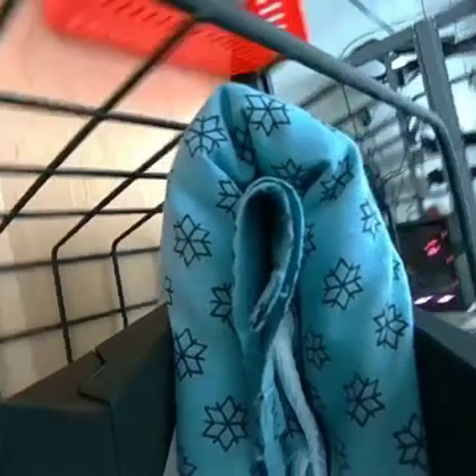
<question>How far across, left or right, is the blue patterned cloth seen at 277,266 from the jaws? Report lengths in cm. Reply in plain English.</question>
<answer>About 0.3 centimetres to the left.</answer>
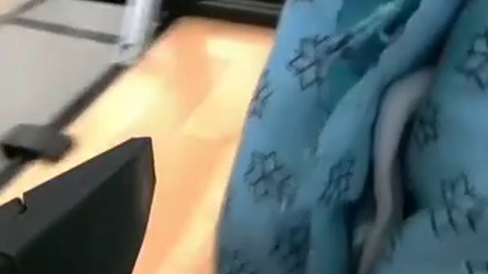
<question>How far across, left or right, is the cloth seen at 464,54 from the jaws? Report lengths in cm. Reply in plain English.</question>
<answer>About 1.9 centimetres to the right.</answer>
